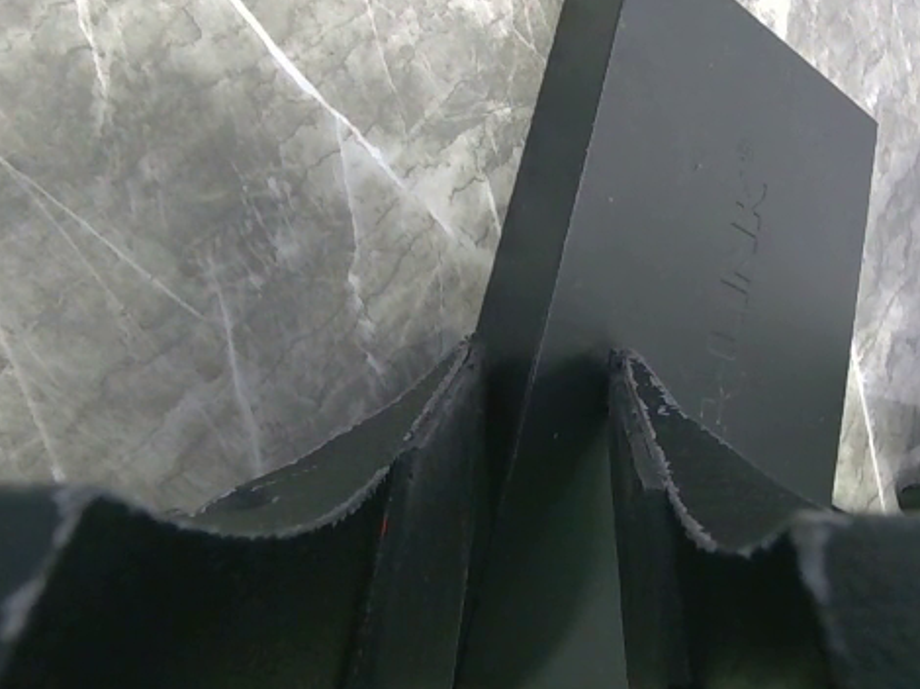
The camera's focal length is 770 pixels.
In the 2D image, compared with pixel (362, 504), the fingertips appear higher.
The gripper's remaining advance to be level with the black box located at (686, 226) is 4 centimeters.
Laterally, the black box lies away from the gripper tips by 3 centimeters to the right.
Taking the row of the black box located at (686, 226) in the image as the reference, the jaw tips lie below it.
